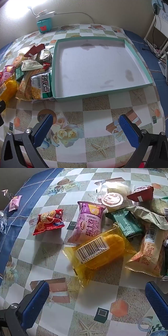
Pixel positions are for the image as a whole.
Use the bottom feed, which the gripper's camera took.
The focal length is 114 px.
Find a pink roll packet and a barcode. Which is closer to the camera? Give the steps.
Pink roll packet: pixel (86, 222), depth ≈ 20.9 cm
Barcode: pixel (98, 250), depth ≈ 17.3 cm
Compare the depths: 17.3 < 20.9
Closer: barcode
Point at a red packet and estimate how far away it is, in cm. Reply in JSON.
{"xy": [48, 221], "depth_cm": 23.0}
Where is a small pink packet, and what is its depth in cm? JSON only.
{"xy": [15, 203], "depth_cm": 35.4}
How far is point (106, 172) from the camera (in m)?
0.344
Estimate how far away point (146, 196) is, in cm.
20.9
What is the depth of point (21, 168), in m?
0.474
